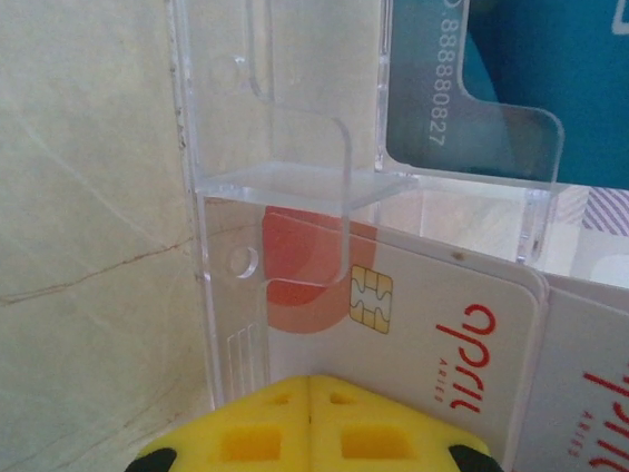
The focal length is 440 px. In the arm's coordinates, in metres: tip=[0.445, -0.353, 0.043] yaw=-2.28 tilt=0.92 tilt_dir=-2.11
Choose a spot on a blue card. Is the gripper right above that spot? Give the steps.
Blue card: pixel (513, 66)
Going straight down, the gripper lands at: (271, 379)
Offset right in the picture ≈ 0.016 m
Offset up in the picture ≈ 0.066 m
Picture right, in the arm's axes = (cos(yaw), sin(yaw)) = (cos(-2.28), sin(-2.28)) = (-0.651, -0.759)
Picture up, in the arm's axes = (-sin(yaw), cos(yaw)) = (0.759, -0.651)
Move = offset right × picture right + offset up × picture up = 0.016 × (-0.651, -0.759) + 0.066 × (0.759, -0.651) = (0.040, -0.055) m
New position = tip + move = (0.445, -0.353) + (0.040, -0.055) = (0.485, -0.408) m
Length of the move = √(0.040² + (-0.055)²) = 0.068 m
Lined up (within 0.02 m)? 0.068 ≥ 0.02, so no
